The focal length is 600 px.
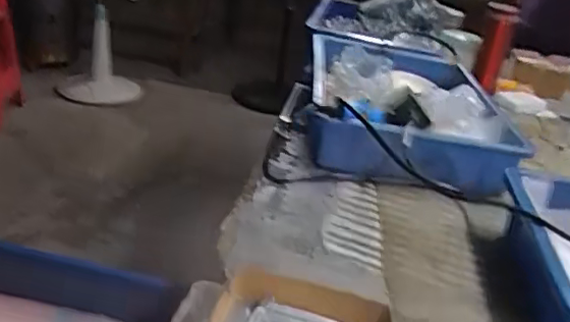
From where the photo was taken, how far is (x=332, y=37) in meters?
1.092

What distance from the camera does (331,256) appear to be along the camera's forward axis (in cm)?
61.5

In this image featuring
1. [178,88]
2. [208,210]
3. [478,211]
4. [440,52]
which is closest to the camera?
[478,211]

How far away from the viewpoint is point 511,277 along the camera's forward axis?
22.65 inches

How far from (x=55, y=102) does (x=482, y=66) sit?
1.718 metres

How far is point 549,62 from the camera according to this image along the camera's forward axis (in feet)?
4.063

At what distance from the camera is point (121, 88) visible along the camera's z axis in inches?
90.63

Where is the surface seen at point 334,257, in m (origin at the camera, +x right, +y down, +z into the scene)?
(0.051, 0.099, 0.614)

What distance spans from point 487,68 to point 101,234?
3.536ft

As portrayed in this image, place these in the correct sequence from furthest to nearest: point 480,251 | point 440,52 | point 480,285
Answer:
point 440,52
point 480,251
point 480,285

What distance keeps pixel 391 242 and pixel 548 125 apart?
57.1 cm

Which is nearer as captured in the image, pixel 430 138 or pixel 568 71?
pixel 430 138

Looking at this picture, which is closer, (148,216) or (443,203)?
(443,203)

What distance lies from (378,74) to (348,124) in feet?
0.995

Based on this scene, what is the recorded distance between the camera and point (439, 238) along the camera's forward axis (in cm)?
66.9

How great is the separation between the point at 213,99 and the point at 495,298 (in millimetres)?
1805

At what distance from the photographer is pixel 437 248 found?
0.649 m

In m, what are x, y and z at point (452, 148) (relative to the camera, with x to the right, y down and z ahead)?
(0.212, -0.016, 0.753)

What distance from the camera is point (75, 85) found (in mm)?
2323

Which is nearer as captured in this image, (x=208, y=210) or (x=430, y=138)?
(x=430, y=138)

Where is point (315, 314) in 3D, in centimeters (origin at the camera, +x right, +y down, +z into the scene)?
(2.3, 11.6, 45.1)

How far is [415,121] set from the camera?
791 millimetres

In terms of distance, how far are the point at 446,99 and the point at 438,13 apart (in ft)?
1.918
